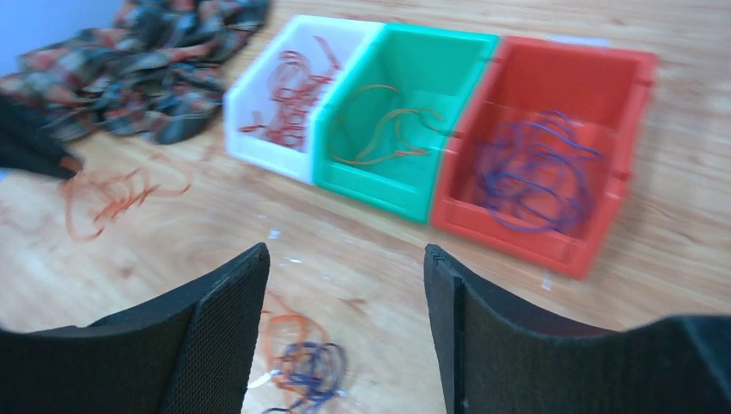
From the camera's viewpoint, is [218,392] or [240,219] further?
[240,219]

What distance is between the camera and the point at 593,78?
1.030 ft

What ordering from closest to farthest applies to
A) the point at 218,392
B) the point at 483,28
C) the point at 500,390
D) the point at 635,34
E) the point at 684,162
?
the point at 500,390 → the point at 218,392 → the point at 684,162 → the point at 635,34 → the point at 483,28

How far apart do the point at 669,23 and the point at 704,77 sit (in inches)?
3.35

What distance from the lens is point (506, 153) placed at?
35.5 centimetres

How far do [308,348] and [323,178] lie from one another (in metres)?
0.151

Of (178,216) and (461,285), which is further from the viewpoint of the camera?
(178,216)

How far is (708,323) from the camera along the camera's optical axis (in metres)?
0.034

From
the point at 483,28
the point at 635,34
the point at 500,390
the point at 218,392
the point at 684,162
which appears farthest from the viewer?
the point at 483,28

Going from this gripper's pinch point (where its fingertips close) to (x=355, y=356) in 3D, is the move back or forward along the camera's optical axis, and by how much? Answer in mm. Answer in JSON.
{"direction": "forward", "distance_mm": 148}

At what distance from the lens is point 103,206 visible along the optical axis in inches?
18.42

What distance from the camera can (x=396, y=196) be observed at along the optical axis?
1.046ft

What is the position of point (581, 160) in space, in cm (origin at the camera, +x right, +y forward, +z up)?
(19.9, 33.3, 4.0)

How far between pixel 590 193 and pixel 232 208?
1.153ft

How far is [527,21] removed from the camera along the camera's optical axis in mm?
449

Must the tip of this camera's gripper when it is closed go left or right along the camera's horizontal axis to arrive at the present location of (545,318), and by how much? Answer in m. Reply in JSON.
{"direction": "right", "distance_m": 0.044}

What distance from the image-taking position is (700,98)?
339 mm

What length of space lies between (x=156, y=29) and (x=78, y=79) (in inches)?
4.92

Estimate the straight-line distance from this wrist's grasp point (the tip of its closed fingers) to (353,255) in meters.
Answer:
0.197

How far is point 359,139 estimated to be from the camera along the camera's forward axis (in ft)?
1.286

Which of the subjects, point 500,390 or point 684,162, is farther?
point 684,162

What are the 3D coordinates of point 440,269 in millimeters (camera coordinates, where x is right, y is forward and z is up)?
(25, 117, -20)

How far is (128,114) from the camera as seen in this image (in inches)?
19.86

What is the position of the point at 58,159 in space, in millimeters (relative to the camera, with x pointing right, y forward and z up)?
(-175, 212, 26)

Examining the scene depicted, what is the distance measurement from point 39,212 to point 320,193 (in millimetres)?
404

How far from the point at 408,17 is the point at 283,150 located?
0.941ft

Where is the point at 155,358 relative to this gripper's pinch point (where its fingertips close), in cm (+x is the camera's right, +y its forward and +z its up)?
(-3.1, -8.3, -0.8)
